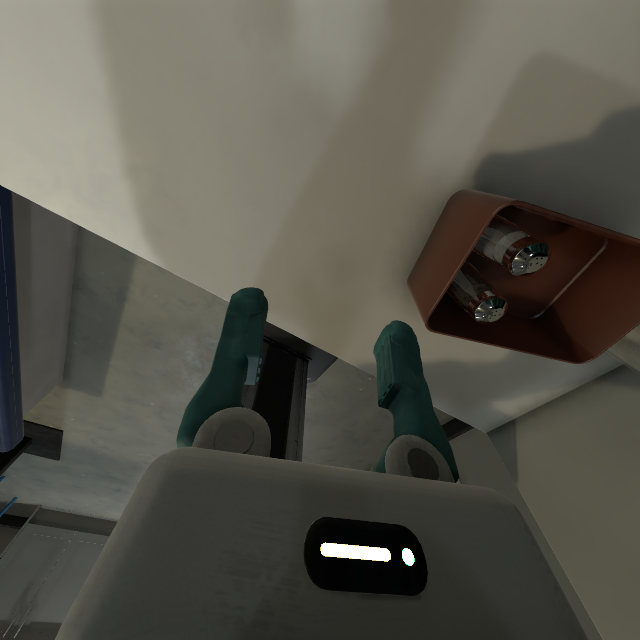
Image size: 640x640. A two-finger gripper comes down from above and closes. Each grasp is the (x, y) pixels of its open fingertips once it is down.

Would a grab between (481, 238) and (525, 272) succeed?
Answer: Yes

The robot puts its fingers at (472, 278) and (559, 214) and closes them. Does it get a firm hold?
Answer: No

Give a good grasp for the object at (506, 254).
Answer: [[476, 256], [552, 234]]

